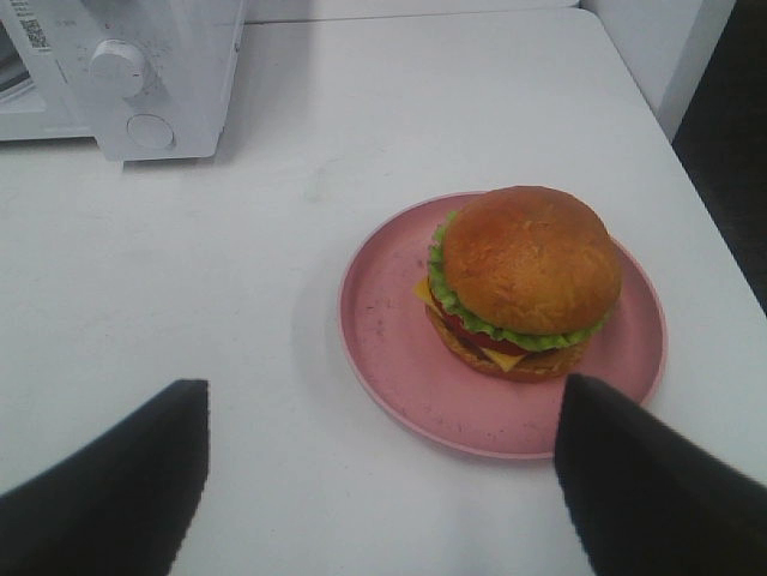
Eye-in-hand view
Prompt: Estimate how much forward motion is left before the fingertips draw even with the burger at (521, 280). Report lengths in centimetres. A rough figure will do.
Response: 20 centimetres

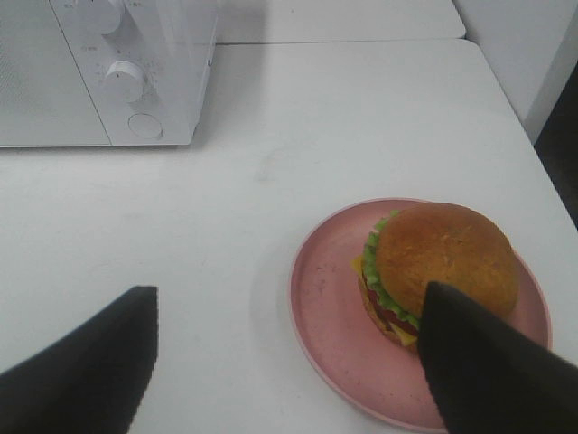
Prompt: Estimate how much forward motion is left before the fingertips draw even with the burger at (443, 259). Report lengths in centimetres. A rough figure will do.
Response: 17 centimetres

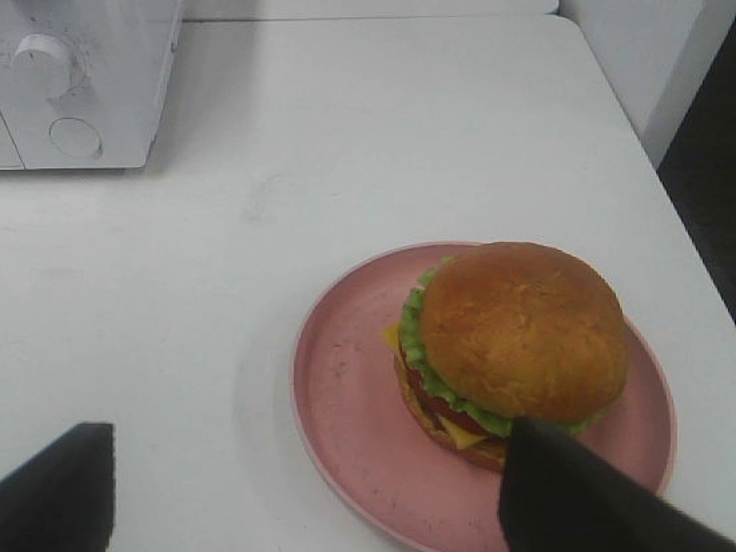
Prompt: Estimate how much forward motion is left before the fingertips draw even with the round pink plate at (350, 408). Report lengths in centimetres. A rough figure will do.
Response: 24 centimetres

